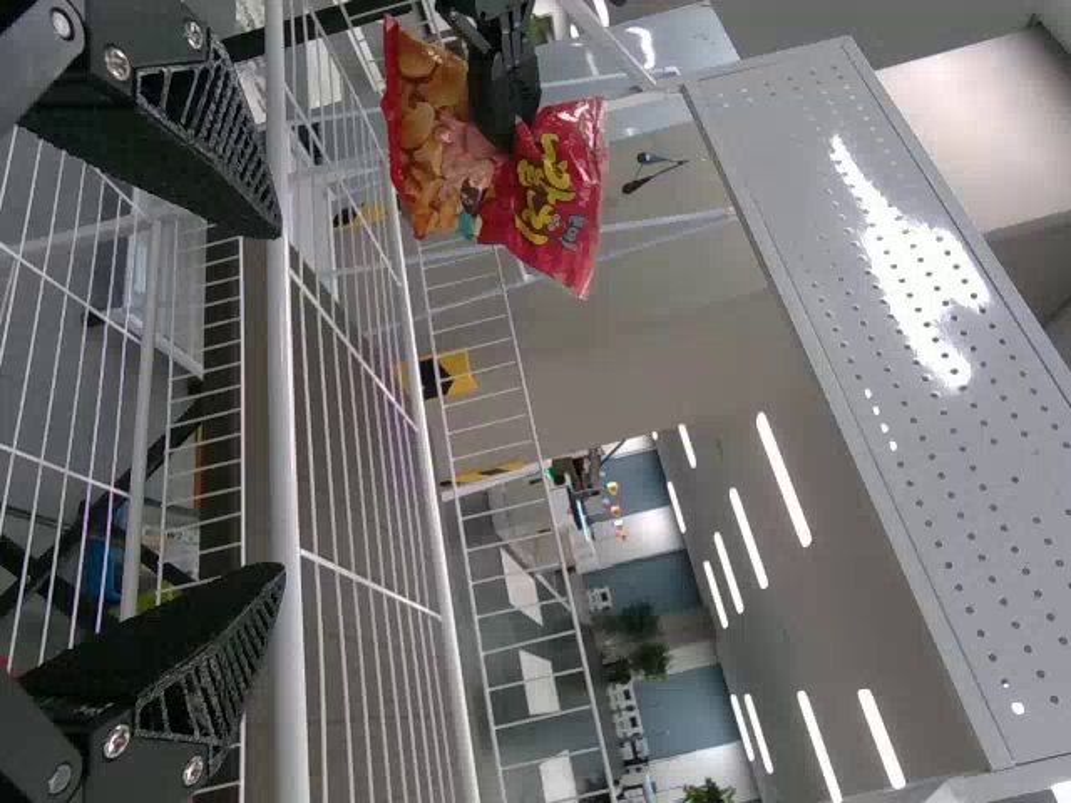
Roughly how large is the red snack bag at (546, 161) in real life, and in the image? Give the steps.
Actual size ≈ 14.0 cm
Edge pixels: (535, 266), (553, 105)
Apparent size = √((553 − 535)² + (266 − 105)²) = 162 px
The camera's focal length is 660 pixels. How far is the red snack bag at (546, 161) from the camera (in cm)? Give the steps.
Distance = focal length × actual size / apparent size = 660 × 14.0 / 162 = 57.0 cm
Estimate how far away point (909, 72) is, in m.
1.98
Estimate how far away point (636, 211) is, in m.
1.94
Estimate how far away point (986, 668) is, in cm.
45.0
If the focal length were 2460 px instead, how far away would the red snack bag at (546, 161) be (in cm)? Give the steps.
Distance = focal length × actual size / apparent size = 2460 × 14.0 / 162 = 212.6 cm
